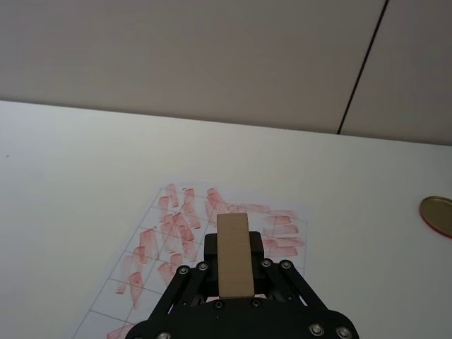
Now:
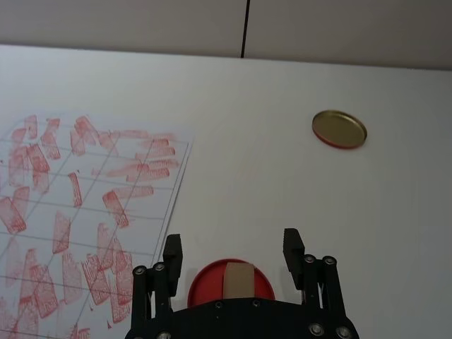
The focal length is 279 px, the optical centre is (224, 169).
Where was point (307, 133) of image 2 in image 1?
[414, 216]
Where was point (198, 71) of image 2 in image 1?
[302, 146]
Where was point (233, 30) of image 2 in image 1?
[335, 110]
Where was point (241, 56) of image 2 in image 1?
[338, 131]
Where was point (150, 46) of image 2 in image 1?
[256, 120]
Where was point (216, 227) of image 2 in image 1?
[347, 311]
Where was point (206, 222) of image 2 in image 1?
[338, 305]
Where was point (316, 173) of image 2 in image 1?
[433, 263]
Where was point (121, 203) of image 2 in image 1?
hidden
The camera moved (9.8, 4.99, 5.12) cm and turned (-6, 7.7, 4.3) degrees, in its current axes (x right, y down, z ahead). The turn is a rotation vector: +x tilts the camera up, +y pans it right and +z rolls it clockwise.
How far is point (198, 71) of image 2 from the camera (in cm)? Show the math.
Same point in image 1: (302, 146)
Lens distortion: small
Without the rotation = (302, 146) rotated by (6, -7.7, -4.3) degrees = (261, 113)
Parallax in x = 261 - 198 = 63 px
Pixels from centre = 261 - 224 = 37 px
Depth = (focal length · move right - pixels from centre · move ahead) / parallax = (279 · 9.8 - 37 · 5.12) / 63 = (2734.2 - 189.44) / 63 = 2544.76 / 63 = 40.4 cm
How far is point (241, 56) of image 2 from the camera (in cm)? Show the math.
Same point in image 1: (338, 131)
Lens distortion: small
Without the rotation = (338, 131) rotated by (6, -7.7, -4.3) degrees = (294, 96)
Parallax in x = 294 - 241 = 53 px
Pixels from centre = 294 - 224 = 70 px
Depth = (focal length · move right - pixels from centre · move ahead) / parallax = (279 · 9.8 - 70 · 5.12) / 53 = (2734.2 - 358.4) / 53 = 2375.8 / 53 = 44.8 cm
